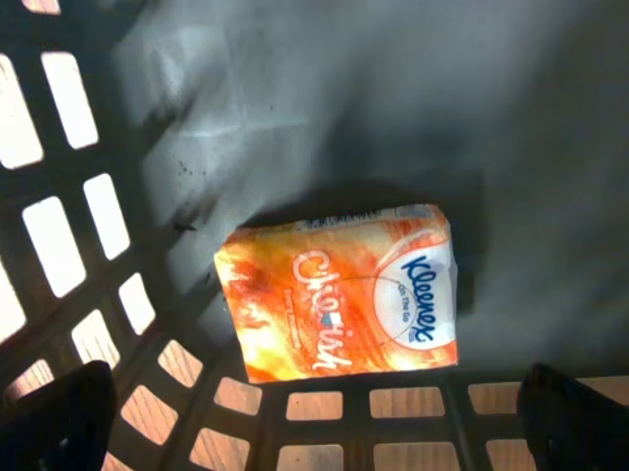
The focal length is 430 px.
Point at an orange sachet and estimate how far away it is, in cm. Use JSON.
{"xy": [338, 281], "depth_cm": 13.4}
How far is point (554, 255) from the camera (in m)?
0.15
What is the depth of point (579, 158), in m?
0.14
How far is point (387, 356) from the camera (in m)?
0.14
